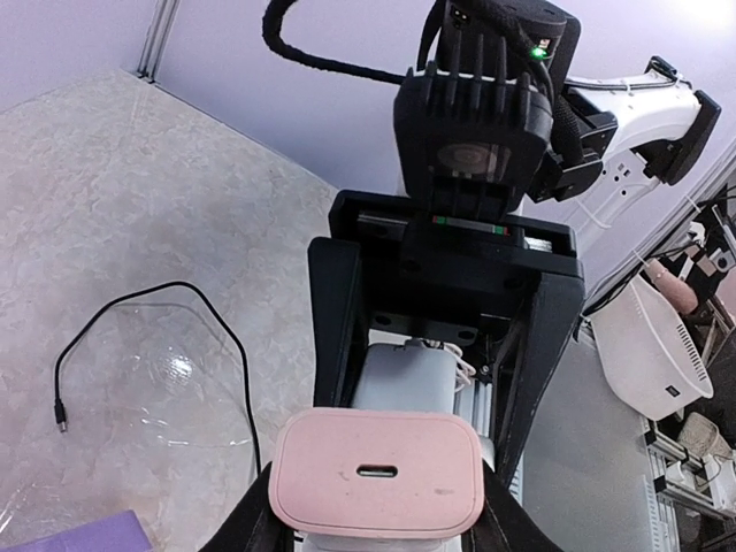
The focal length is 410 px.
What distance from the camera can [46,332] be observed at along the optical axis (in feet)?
0.915

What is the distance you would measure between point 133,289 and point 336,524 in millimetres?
373

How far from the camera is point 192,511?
0.259 metres

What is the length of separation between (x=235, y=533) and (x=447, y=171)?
94mm

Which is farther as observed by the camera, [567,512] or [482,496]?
[567,512]

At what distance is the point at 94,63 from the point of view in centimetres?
53.4

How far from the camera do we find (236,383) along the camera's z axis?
0.357m

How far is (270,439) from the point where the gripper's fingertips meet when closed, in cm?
27.5

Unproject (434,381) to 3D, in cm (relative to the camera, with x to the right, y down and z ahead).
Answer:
(2.6, 4.1, 15.5)

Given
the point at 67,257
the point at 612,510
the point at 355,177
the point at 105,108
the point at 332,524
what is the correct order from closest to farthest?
the point at 332,524 < the point at 67,257 < the point at 612,510 < the point at 105,108 < the point at 355,177

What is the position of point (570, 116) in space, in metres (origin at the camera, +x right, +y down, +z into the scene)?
(0.127, -0.101, 0.221)

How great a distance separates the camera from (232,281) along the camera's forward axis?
0.435m

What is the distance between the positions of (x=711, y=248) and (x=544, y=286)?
86.4cm

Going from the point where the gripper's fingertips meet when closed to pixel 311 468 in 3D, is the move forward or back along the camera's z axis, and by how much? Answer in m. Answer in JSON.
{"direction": "back", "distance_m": 0.020}

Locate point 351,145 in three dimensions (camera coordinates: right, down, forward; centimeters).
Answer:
(-3.2, -23.3, 69.7)

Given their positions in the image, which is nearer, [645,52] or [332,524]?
[332,524]

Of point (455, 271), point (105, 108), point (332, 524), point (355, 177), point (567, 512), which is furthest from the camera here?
point (355, 177)

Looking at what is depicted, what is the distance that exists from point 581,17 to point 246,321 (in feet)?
2.118

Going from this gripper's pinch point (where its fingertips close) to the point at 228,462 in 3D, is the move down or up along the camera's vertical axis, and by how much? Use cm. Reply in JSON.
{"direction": "down", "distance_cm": 10.5}

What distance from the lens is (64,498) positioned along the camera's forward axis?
0.682ft

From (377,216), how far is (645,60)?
0.641 meters

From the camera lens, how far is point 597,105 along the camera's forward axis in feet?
0.801

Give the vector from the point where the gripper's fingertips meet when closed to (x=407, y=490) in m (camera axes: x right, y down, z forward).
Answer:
(0.006, -0.010, -0.024)

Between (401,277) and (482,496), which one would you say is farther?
(401,277)

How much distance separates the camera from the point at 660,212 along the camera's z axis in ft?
2.032

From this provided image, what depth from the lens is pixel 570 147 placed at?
21.8 centimetres

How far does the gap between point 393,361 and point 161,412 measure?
24.4 cm
